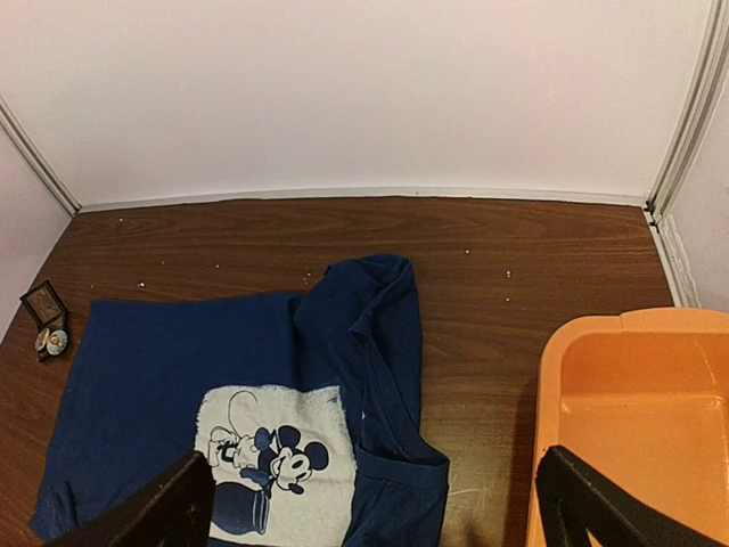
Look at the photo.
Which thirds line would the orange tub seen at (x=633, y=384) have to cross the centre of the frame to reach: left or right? left
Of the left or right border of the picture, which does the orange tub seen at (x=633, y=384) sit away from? left
